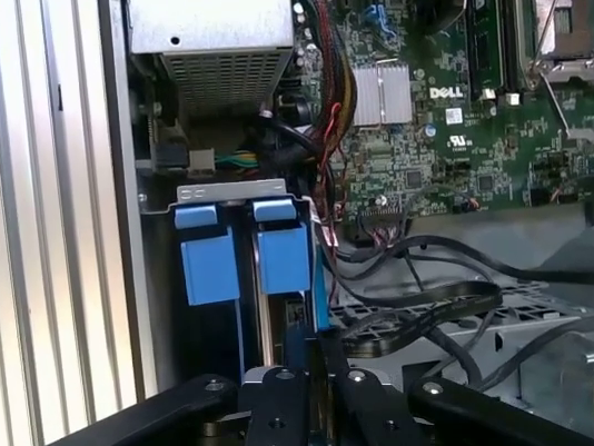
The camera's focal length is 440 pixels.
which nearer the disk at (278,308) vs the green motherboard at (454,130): the disk
